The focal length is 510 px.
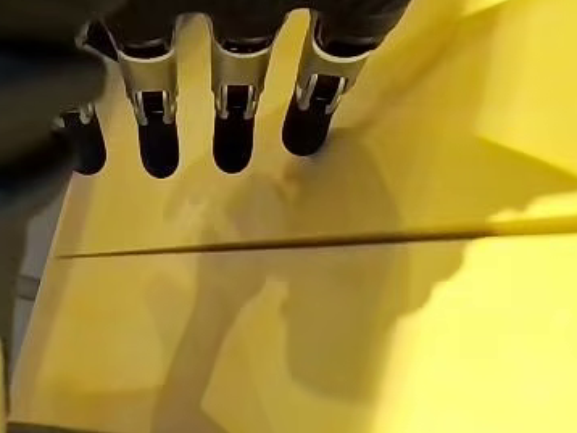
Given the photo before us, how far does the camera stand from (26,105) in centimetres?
5.2

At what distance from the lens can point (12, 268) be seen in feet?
0.199

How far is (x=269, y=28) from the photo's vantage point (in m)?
0.095

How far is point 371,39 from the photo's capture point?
10.4 centimetres

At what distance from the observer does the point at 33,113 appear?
0.054 m

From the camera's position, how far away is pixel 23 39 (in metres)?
0.050

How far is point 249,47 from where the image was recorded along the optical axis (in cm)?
11.3

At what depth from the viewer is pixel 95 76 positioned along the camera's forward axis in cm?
6.2
